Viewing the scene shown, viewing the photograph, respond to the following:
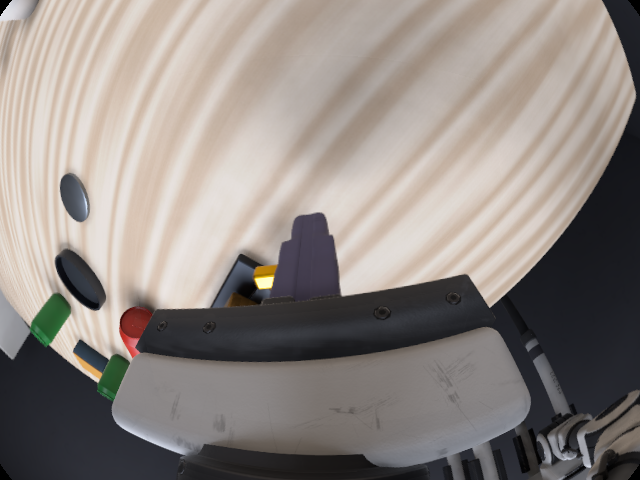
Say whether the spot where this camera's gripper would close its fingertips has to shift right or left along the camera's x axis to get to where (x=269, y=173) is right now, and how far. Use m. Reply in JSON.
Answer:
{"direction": "left", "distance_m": 0.034}

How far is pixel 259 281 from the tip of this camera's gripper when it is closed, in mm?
59

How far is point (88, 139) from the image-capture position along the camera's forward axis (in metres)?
0.143

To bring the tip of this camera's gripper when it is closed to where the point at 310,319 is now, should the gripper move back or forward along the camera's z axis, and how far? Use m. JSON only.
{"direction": "back", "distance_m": 0.092}

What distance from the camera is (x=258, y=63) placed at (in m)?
0.131

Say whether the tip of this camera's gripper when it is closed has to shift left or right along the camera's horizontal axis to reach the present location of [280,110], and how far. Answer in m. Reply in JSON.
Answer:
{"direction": "left", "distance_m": 0.023}

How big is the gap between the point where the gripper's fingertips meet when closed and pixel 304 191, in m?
0.046

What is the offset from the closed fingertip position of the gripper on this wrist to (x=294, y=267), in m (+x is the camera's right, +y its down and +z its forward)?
(-0.006, 0.020, -0.051)

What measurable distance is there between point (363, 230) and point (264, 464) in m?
0.191

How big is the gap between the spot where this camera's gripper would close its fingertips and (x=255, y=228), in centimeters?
7.3

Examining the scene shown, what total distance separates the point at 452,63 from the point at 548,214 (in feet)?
0.719

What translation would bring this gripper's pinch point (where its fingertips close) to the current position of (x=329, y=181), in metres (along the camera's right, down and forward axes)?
(0.013, -0.038, 0.029)

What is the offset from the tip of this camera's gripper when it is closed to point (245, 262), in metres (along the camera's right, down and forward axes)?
(-0.064, 0.029, 0.058)

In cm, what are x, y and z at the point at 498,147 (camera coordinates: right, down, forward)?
(16.1, -8.4, 15.8)

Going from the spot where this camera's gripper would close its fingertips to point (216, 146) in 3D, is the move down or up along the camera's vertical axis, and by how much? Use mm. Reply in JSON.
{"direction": "up", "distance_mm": 65}

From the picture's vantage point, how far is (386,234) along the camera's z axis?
0.208 m

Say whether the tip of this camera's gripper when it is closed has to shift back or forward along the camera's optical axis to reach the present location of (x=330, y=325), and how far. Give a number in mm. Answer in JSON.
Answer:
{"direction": "back", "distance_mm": 95}

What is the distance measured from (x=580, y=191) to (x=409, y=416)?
375 mm

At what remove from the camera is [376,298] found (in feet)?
0.206

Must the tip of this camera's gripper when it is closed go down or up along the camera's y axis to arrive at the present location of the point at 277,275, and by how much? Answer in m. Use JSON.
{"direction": "down", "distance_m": 0.024}
